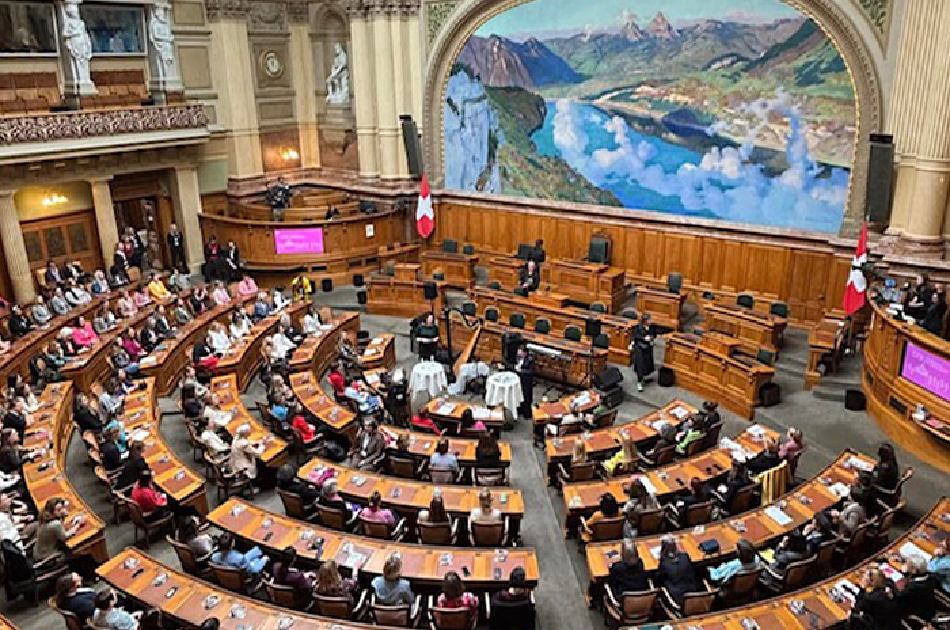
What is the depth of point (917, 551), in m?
7.96
